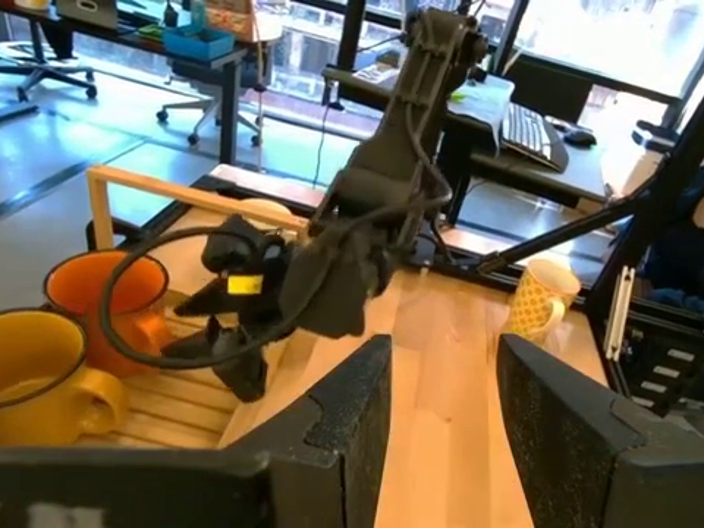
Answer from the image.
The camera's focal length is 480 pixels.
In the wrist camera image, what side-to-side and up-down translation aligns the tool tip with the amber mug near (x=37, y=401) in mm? Correction is 301 millimetres to the left and 172 millimetres down.
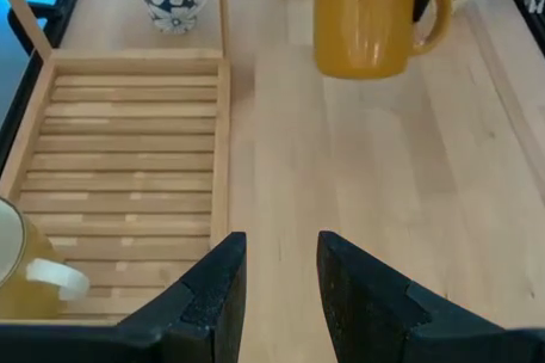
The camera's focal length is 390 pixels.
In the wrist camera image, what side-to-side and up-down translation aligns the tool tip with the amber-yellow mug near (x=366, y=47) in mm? Correction is 102 millimetres to the right and 48 millimetres up.
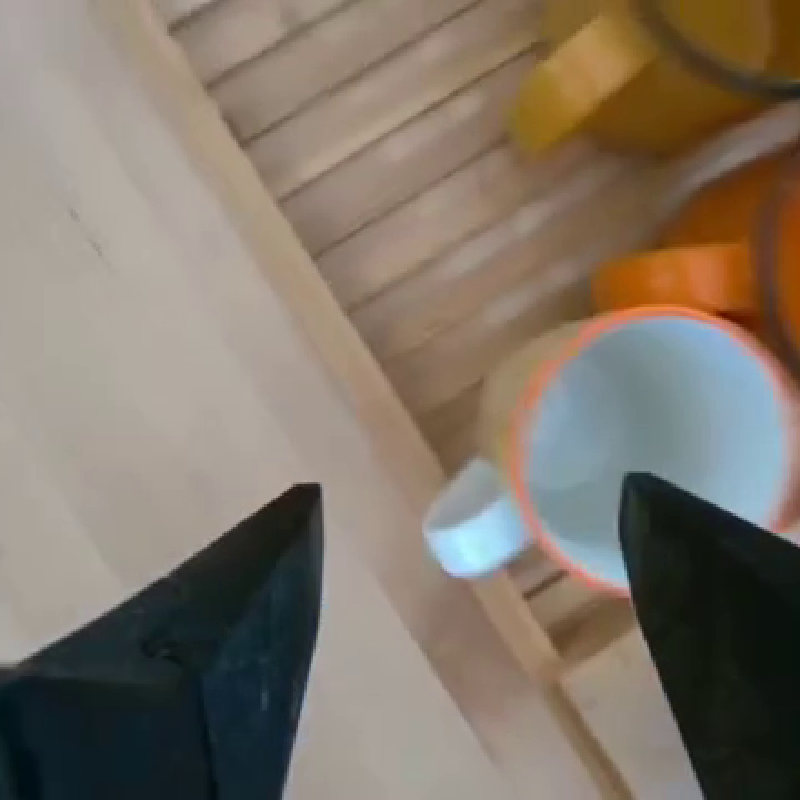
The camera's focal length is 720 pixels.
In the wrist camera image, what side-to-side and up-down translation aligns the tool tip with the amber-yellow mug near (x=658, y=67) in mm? Correction is 69 millimetres to the right and 75 millimetres up.
